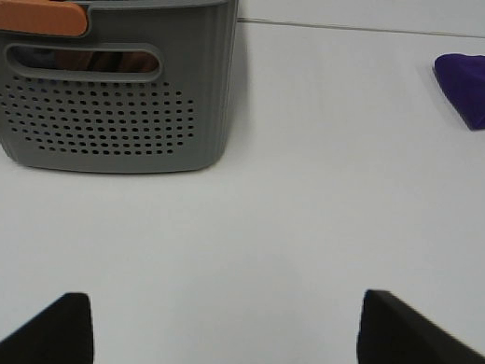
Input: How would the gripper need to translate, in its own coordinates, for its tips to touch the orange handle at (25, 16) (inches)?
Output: left by 5.4, up by 3.1, forward by 10.1
